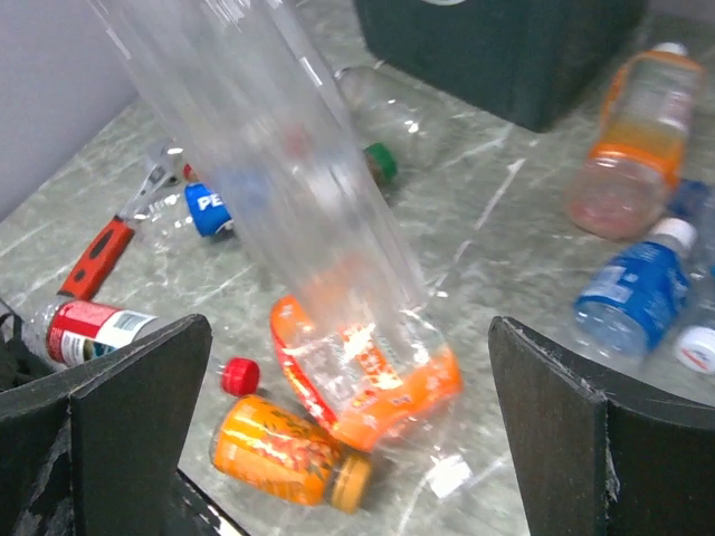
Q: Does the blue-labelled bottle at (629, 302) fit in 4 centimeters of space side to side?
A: no
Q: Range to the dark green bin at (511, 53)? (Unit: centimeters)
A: It's roughly 44.3 centimeters from the lens.
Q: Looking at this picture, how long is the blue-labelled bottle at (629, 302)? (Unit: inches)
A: Looks like 5.0 inches.
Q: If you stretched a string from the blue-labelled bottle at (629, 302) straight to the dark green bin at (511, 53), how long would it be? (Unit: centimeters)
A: roughly 24.7 centimeters
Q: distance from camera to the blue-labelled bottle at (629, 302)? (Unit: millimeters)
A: That's 350 millimeters.
